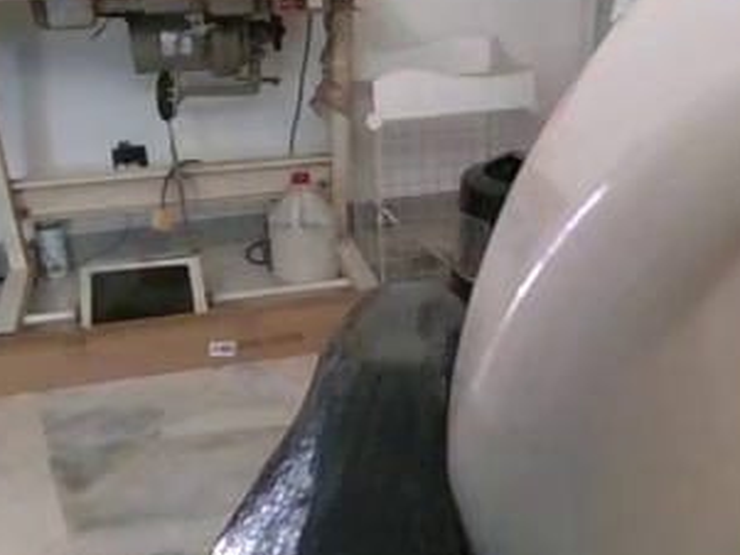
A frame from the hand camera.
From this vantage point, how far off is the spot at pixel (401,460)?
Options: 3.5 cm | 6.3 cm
6.3 cm
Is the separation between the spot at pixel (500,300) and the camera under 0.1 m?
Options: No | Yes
Yes
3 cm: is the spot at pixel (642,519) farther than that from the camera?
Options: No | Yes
Yes
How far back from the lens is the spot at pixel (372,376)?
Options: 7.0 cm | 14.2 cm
7.0 cm
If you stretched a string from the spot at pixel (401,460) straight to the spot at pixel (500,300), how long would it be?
1.3 cm
